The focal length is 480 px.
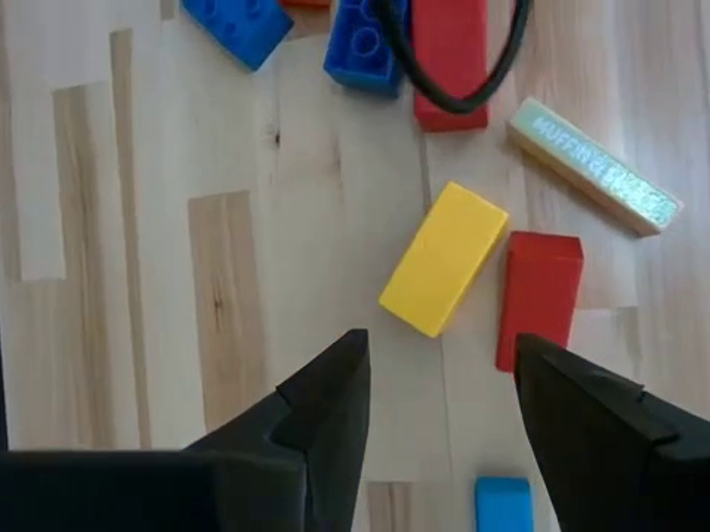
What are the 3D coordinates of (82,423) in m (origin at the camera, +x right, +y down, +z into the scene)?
(-0.158, 0.092, 0.293)

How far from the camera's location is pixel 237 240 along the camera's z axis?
26.0 cm

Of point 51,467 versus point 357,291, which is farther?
point 357,291

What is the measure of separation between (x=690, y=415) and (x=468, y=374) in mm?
161

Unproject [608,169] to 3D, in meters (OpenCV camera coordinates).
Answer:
(0.099, -0.038, 0.179)

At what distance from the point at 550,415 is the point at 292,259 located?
0.182 m

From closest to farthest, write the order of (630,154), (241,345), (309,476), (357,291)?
(309,476)
(630,154)
(357,291)
(241,345)

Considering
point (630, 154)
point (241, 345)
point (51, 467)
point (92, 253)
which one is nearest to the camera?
point (51, 467)

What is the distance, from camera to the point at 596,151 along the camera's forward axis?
0.591 ft

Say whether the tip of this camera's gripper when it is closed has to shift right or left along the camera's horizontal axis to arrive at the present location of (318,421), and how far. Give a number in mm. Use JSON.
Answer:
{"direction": "left", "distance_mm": 25}

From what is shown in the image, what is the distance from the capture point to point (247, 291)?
0.847ft

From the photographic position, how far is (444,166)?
22.4 centimetres

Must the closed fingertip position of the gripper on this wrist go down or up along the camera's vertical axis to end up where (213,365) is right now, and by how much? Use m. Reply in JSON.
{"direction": "down", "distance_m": 0.034}

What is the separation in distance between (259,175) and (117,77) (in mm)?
107

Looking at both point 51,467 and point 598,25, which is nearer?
point 51,467

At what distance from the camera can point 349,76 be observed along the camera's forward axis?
21.6cm

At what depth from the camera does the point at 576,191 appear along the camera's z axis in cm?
20.5

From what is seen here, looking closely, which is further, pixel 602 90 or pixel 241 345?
pixel 241 345

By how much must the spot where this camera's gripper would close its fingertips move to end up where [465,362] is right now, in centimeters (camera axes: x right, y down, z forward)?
(3.1, 2.6, 11.4)

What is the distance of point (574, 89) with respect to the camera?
205 millimetres

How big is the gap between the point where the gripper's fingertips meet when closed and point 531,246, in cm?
11.0

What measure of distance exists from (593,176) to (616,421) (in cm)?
14.3

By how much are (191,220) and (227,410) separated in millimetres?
103

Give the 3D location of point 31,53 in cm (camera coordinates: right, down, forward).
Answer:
(-19.2, -12.7, 30.4)

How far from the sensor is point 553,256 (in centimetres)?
19.1

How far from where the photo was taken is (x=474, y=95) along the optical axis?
0.192m

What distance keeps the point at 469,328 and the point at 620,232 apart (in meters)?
0.079
